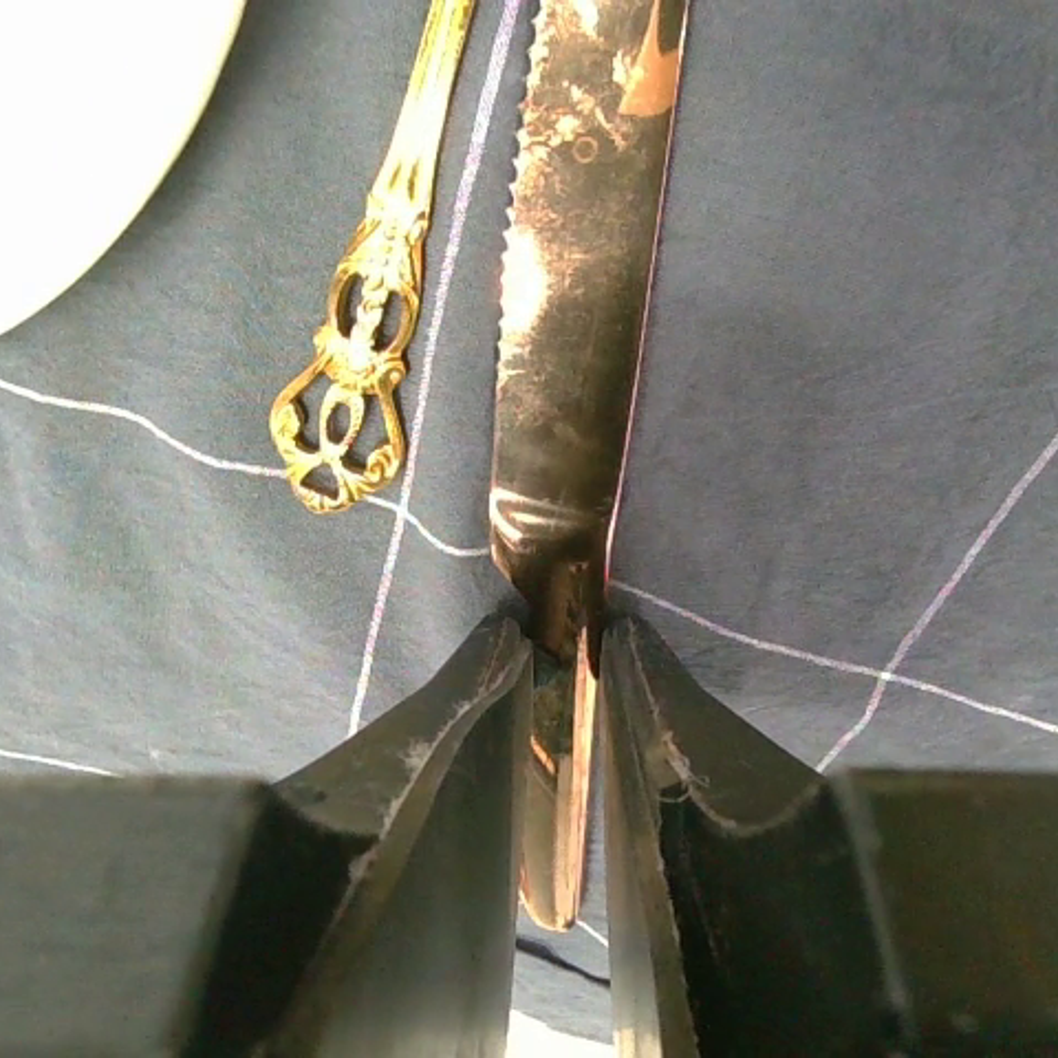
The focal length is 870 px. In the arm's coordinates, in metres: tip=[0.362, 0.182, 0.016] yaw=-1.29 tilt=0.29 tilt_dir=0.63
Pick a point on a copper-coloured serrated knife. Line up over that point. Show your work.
Copper-coloured serrated knife: pixel (602, 78)
Spot straight below the gripper: (566, 630)
Error right in the picture ≈ 0.005 m
Error up in the picture ≈ 0.086 m
Picture right, in the arm's axes = (cos(yaw), sin(yaw)) = (cos(-1.29), sin(-1.29)) = (0.277, -0.961)
Picture up, in the arm's axes = (-sin(yaw), cos(yaw)) = (0.961, 0.277)
Move = error right * picture right + error up * picture up = 0.005 * (0.277, -0.961) + 0.086 * (0.961, 0.277) = (0.084, 0.019) m
Goal = tip + move = (0.362, 0.182) + (0.084, 0.019) = (0.446, 0.201) m
Length of the move = sqrt(0.084^2 + 0.019^2) = 0.086 m
Lined up before the move (within 0.02 m)? 0.086 >= 0.02, so no
